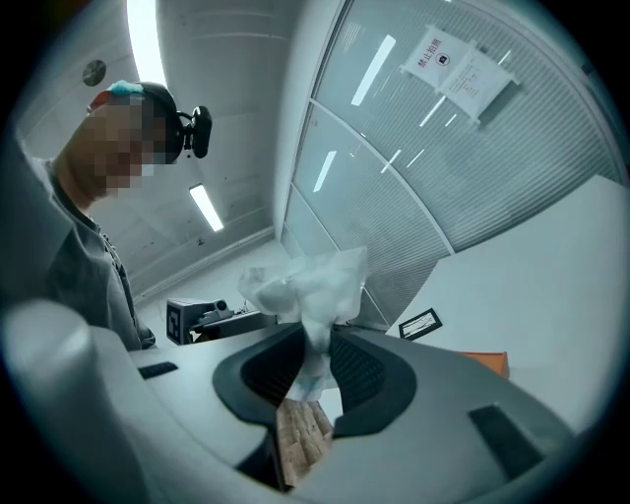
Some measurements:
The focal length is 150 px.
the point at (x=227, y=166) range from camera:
7.6 ft
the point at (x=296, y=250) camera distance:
10.2 ft
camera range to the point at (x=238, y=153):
7.2 ft
